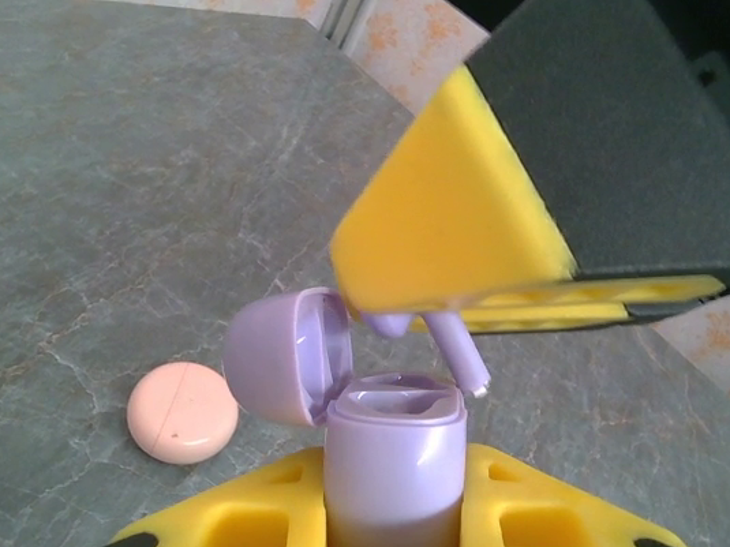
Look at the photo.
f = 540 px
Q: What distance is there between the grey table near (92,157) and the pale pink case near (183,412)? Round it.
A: Somewhere around 20 centimeters.
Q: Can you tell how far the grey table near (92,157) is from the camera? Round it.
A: The grey table near (92,157) sits about 36 centimeters away.
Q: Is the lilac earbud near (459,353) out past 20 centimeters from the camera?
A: nope
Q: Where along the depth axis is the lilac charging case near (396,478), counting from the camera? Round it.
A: It's about 7 centimeters away.
